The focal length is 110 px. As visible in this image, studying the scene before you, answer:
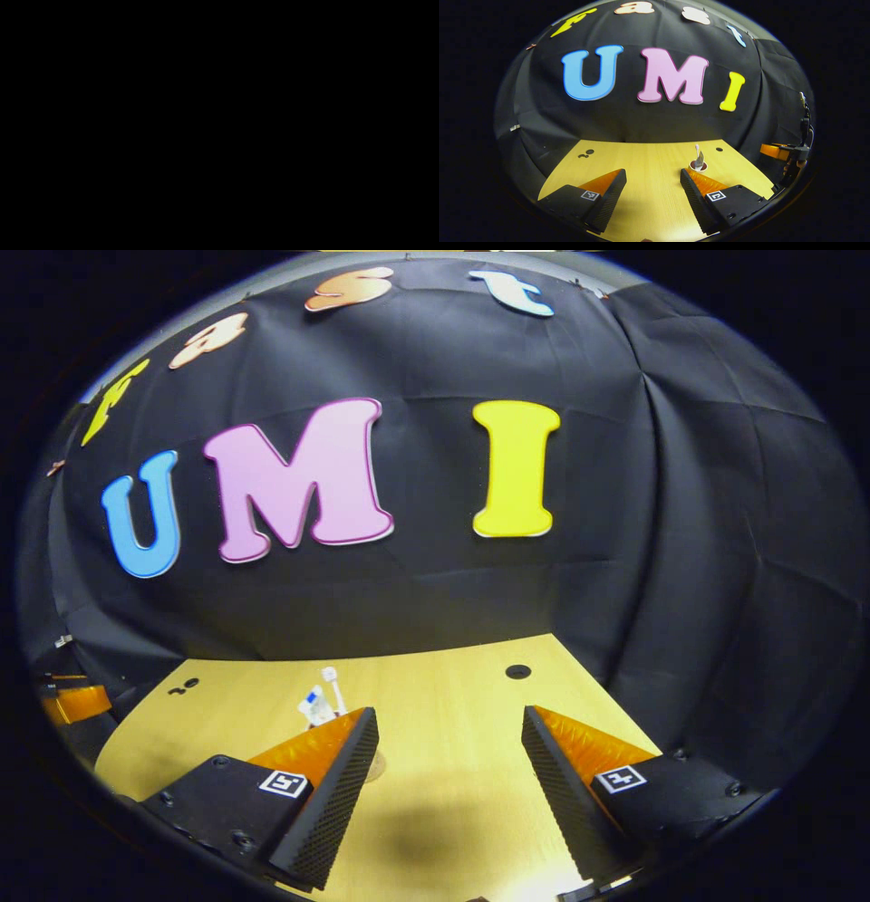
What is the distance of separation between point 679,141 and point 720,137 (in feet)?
1.041

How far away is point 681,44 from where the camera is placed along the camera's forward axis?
33.1cm

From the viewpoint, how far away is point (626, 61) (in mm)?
358

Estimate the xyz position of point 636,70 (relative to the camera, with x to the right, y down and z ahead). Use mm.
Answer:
(-70, -245, 383)

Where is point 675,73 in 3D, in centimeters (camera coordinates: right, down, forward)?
(9.3, -24.1, 40.5)

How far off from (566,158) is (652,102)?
0.522 m

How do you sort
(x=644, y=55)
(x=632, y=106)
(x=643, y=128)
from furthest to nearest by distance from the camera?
(x=643, y=128), (x=632, y=106), (x=644, y=55)

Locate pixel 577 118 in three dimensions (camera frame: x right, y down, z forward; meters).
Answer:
(-0.405, -0.028, 0.471)

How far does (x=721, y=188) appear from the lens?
7.7cm

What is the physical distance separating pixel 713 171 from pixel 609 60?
687 millimetres

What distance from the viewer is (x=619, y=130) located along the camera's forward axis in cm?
53.9

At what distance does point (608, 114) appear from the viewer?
18.96 inches

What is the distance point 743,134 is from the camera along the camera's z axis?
25.85 inches

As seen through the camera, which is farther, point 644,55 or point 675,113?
point 675,113

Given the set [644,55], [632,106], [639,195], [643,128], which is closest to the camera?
[639,195]

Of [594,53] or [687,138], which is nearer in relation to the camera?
[594,53]

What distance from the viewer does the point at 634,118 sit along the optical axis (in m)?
0.506

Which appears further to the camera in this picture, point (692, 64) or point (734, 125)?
point (734, 125)

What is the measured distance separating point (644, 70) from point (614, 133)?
38.8cm

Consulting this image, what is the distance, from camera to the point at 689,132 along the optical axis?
587mm

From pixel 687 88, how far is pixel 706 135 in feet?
1.171

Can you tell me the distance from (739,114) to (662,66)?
60.1 centimetres

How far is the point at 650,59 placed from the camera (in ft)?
1.189
